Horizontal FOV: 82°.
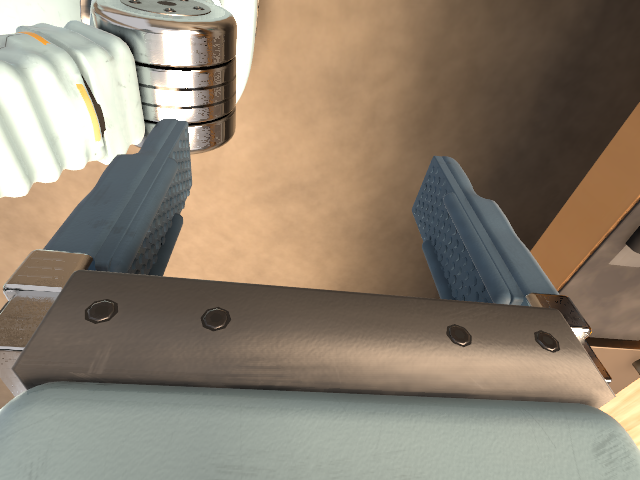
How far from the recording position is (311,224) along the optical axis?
4.276ft

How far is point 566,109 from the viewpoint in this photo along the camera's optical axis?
106.2 cm

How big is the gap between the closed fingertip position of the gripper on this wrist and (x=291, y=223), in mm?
1150

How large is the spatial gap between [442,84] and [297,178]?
0.496 m

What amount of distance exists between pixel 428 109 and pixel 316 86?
325 millimetres

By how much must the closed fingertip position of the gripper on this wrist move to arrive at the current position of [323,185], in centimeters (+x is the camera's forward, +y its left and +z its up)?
(104.8, -1.5, 14.9)

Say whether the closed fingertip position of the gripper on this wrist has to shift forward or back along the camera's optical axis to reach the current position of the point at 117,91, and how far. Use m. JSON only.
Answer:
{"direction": "forward", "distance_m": 0.116}

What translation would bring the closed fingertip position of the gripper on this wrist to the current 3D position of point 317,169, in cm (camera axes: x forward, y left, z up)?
(100.8, 0.4, 19.3)

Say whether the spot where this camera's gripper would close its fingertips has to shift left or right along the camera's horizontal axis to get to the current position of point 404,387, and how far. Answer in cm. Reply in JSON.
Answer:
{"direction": "right", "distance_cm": 1.7}

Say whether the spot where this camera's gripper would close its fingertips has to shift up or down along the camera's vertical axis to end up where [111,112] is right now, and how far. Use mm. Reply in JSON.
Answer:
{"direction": "up", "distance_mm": 63}

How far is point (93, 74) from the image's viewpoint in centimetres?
24.2

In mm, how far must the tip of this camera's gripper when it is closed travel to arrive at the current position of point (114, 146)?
204

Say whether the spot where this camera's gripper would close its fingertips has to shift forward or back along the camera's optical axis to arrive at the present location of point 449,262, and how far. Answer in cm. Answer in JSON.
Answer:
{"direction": "back", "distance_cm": 2.4}

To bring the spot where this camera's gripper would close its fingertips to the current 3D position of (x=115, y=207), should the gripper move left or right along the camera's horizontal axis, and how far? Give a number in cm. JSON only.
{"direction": "left", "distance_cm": 4.7}

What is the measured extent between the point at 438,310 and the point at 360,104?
103.9 centimetres

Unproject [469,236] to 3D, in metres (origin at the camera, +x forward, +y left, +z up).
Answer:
(0.111, -0.045, 0.001)

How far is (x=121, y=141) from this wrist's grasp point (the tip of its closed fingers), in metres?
0.207

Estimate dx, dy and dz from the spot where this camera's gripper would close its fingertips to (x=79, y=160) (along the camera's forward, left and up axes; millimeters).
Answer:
(102, 162, 26)

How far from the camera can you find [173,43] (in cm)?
27.7

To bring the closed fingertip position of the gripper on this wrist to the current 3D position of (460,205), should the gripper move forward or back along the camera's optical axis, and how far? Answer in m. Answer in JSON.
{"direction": "back", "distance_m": 0.029}
